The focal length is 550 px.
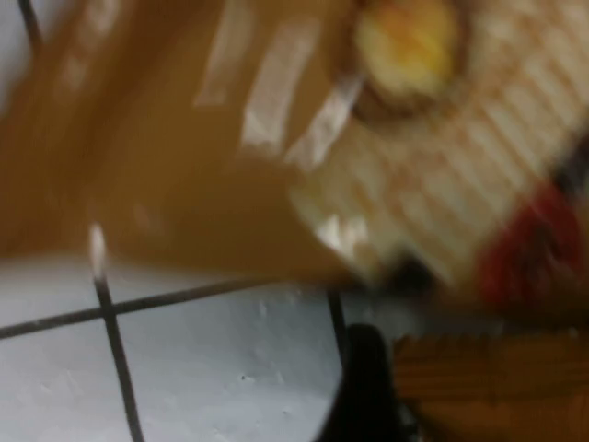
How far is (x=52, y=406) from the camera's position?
130mm

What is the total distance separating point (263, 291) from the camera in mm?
127

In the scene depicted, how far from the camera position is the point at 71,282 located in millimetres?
127

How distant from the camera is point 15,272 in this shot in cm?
12.6

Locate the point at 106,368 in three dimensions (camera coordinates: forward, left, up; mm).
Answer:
(129, 43, -32)

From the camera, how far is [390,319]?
0.124 metres

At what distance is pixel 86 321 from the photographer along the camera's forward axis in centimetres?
12.8

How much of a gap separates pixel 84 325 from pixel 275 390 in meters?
0.046

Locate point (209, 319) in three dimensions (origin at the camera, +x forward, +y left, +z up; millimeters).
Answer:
(128, 19, -21)

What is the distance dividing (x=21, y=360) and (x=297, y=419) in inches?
2.56

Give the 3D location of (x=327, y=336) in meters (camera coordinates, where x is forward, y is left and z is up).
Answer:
(0.128, -0.008, -0.025)

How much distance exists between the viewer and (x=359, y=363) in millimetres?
93

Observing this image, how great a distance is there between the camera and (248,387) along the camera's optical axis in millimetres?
130

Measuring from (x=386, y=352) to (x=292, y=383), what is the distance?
0.125 feet

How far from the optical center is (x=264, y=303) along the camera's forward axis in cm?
12.8

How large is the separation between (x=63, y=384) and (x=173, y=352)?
0.026 m
